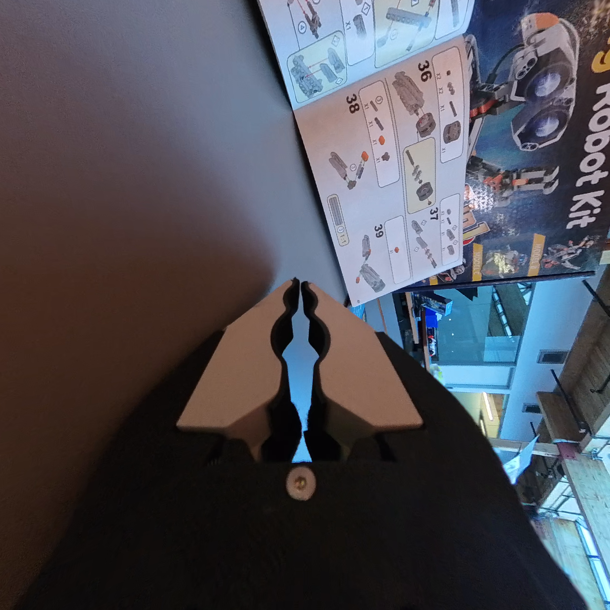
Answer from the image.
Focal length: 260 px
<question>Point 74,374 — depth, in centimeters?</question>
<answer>The distance between the lens and point 74,374 is 6.2 cm.</answer>
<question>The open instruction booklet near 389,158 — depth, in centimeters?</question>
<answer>The distance between the lens and the open instruction booklet near 389,158 is 20.3 cm.</answer>
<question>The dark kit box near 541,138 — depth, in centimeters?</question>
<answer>The distance between the lens and the dark kit box near 541,138 is 19.5 cm.</answer>
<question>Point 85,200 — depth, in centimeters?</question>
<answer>The distance between the lens and point 85,200 is 6.8 cm.</answer>
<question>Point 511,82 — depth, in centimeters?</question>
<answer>The distance between the lens and point 511,82 is 18.2 cm.</answer>
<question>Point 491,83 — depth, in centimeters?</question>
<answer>The distance between the lens and point 491,83 is 18.5 cm.</answer>
